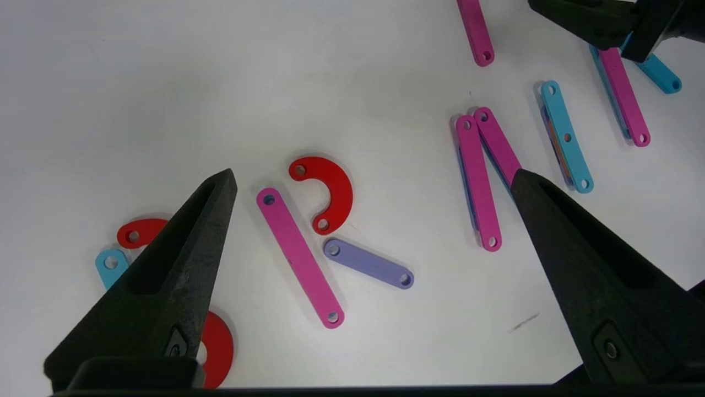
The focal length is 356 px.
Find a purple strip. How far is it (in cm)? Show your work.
Location: (367, 263)
Edge pixels: (323, 244), (413, 281)
Size in the image = sqrt((413 - 323)^2 + (281 - 244)^2) = 97 px
Actual size: about 9.0 cm
Distance from the camera = focal length * actual size / size in the image = 356 * 9.0 / 97 = 33.0 cm
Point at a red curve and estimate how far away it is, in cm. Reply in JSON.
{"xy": [341, 193], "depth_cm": 30.7}
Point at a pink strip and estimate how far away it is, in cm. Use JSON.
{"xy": [300, 258], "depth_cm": 29.5}
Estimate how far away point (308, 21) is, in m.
0.310
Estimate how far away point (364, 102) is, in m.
0.319
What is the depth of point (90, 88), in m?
0.272
